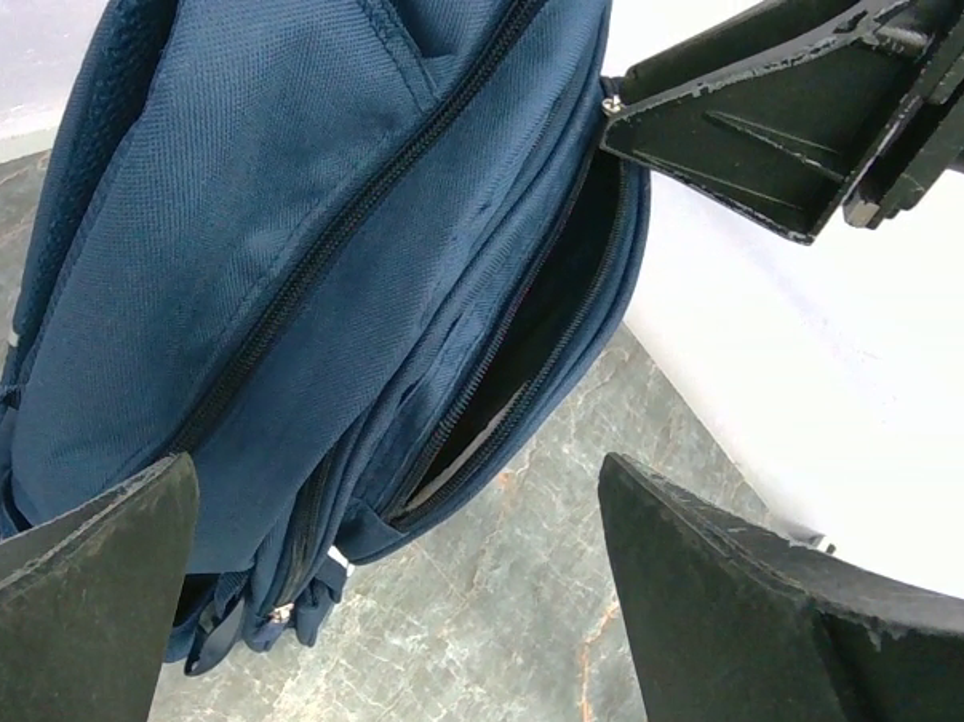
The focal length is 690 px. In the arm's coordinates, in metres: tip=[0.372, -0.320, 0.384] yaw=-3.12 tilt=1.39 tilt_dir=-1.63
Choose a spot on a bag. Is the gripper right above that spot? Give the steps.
Bag: at (333, 264)
Where the gripper would land: (278, 574)
Offset right in the picture ≈ -0.016 m, after correcting for the viewing angle (in raw pixels, the point is right of the landing spot)
Offset up in the picture ≈ 0.054 m
Picture right, in the arm's axes = (cos(yaw), sin(yaw)) = (cos(-3.12), sin(-3.12)) = (-1.000, -0.022)
Picture up, in the arm's axes = (-sin(yaw), cos(yaw)) = (0.022, -1.000)
Move = offset right × picture right + offset up × picture up = -0.016 × (-1.000, -0.022) + 0.054 × (0.022, -1.000) = (0.017, -0.054) m
Target = tip + move = (0.372, -0.320) + (0.017, -0.054) = (0.389, -0.374) m
Length of the move = √(0.017² + (-0.054)²) = 0.057 m
Lined up (within 0.02 m)? 0.057 ≥ 0.02, so no
